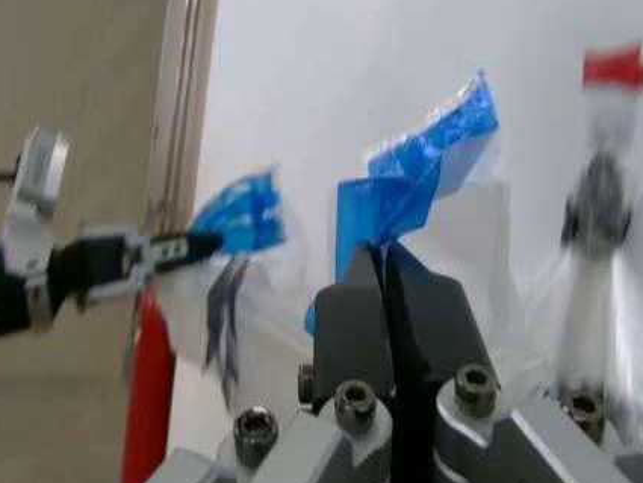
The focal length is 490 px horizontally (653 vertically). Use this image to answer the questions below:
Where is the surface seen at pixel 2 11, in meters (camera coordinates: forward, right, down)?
(1.907, -1.228, -0.662)

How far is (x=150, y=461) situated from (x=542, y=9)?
0.95 meters

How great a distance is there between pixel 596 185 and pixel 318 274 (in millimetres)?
388

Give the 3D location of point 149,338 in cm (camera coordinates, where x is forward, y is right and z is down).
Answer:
(104.4, -36.8, 15.5)

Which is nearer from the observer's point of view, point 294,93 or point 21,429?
point 294,93

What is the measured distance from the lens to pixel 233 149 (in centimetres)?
93.9

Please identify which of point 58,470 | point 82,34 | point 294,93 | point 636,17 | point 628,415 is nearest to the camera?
point 628,415

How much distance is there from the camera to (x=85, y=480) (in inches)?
51.30

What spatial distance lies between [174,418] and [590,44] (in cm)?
86.4

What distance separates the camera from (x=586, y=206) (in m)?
0.45

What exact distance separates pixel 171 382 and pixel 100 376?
4.540ft

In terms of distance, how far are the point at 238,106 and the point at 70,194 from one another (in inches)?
59.21

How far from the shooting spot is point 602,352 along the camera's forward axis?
43.6cm

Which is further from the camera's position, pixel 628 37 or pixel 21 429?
pixel 21 429

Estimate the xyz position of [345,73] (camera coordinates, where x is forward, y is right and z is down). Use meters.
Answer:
(0.741, 0.036, -0.188)

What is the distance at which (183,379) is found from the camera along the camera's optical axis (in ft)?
3.23

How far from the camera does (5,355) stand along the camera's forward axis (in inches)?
80.75

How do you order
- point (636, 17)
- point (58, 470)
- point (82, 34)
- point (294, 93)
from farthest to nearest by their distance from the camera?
point (82, 34) > point (58, 470) > point (294, 93) > point (636, 17)

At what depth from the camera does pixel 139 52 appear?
224.9 centimetres

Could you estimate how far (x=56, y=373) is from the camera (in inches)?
83.27

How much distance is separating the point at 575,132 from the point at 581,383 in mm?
185

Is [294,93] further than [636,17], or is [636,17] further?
[294,93]

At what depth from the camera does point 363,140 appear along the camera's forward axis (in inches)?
27.38
